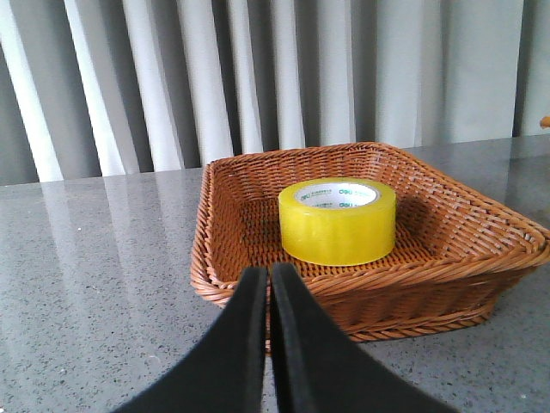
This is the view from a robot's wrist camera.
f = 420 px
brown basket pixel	(214,249)
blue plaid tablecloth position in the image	can't see any blue plaid tablecloth
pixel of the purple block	purple block not found
